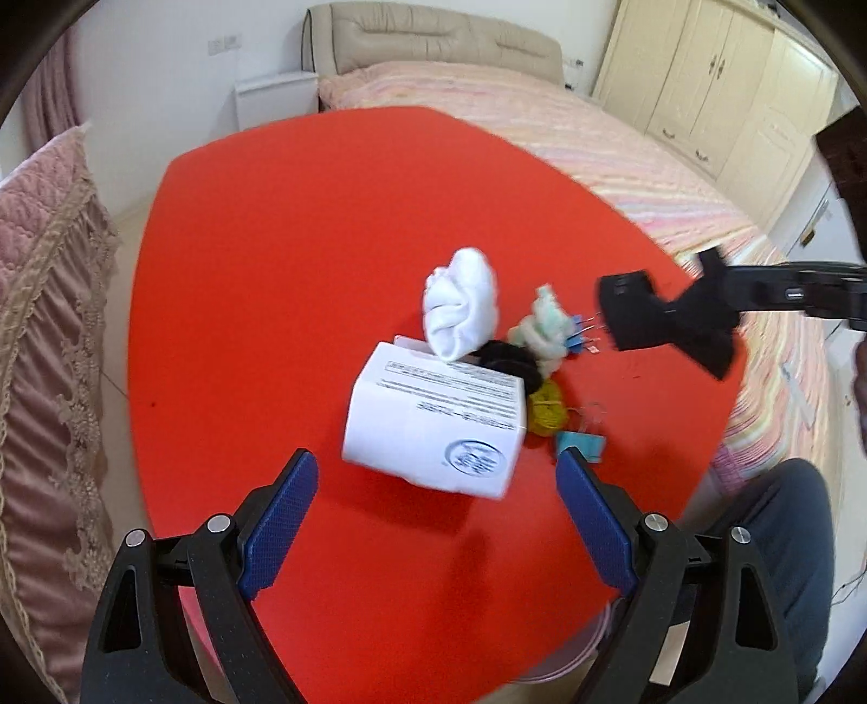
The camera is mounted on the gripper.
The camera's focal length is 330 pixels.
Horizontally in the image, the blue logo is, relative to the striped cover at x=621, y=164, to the left.
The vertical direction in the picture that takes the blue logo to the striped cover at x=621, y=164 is up.
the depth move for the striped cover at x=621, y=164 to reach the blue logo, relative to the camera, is closer
